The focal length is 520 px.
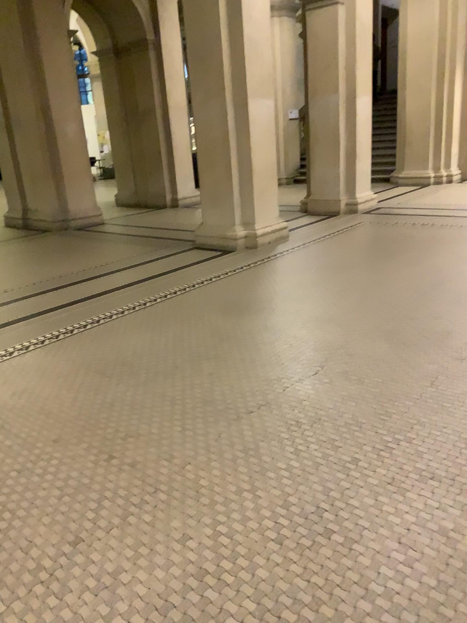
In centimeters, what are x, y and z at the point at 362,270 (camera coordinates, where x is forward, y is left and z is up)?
(500, -125, 33)

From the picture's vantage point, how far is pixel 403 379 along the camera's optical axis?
2.84 m

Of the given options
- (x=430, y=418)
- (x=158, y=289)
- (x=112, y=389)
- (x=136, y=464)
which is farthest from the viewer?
(x=158, y=289)

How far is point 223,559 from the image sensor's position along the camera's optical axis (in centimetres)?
173

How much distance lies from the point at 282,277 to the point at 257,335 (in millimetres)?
1460

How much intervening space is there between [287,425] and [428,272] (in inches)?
113

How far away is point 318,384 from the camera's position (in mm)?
2873

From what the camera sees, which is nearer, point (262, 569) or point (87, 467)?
point (262, 569)

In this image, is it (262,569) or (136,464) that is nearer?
(262,569)

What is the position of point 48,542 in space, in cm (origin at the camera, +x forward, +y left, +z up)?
(187, 66, -86)

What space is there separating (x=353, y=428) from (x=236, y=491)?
683 mm

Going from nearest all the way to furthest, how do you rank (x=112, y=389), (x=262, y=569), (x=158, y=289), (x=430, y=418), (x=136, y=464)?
(x=262, y=569) < (x=136, y=464) < (x=430, y=418) < (x=112, y=389) < (x=158, y=289)

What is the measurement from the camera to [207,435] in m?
2.47

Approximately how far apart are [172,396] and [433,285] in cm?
264

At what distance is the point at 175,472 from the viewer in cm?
221

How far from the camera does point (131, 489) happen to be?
2.12 metres

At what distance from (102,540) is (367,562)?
92 centimetres

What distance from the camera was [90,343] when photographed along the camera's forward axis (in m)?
3.74

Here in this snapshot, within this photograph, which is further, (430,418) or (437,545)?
(430,418)

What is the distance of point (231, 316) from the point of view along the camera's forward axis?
4.05 m

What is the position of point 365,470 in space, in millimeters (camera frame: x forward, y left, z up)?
(2129, -544, -678)

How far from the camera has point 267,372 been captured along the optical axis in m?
3.08

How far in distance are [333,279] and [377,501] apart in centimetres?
302
